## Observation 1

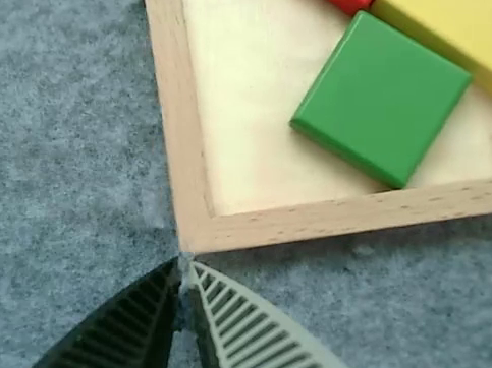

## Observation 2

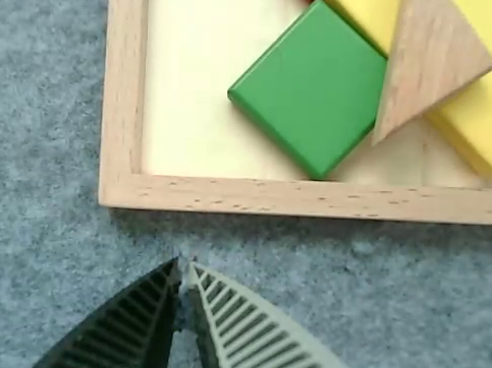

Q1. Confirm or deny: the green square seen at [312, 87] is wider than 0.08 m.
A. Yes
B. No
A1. B.

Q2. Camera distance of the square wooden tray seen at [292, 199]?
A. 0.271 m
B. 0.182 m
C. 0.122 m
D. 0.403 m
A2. C.

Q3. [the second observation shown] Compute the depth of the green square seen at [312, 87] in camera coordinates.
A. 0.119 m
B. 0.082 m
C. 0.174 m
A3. A.

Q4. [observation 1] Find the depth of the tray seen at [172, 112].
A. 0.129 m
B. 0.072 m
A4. A.

